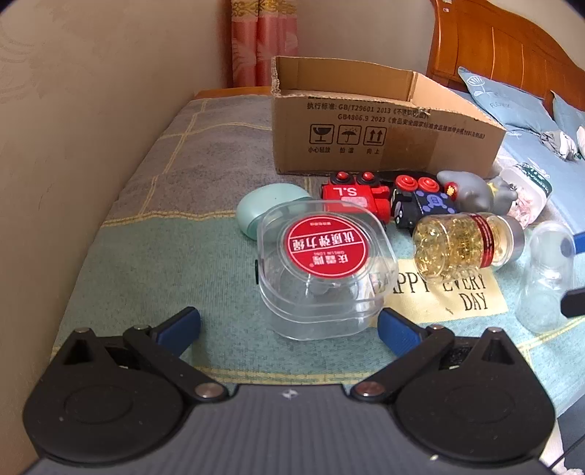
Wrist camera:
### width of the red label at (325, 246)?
Around 4.4 centimetres.

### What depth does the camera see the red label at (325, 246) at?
Around 14.0 centimetres.

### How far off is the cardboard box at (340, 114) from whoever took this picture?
Around 20.3 centimetres.

